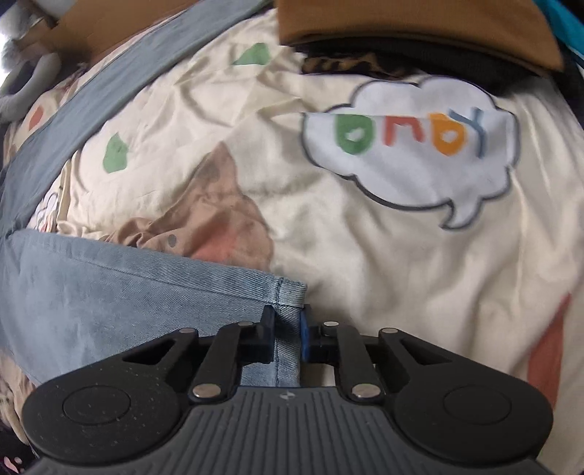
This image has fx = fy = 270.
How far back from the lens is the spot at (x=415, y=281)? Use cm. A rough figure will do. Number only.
15
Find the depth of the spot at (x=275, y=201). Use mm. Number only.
196
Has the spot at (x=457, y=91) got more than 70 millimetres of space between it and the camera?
yes
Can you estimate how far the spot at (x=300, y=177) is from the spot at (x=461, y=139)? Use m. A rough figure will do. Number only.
0.12
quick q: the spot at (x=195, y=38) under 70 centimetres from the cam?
yes
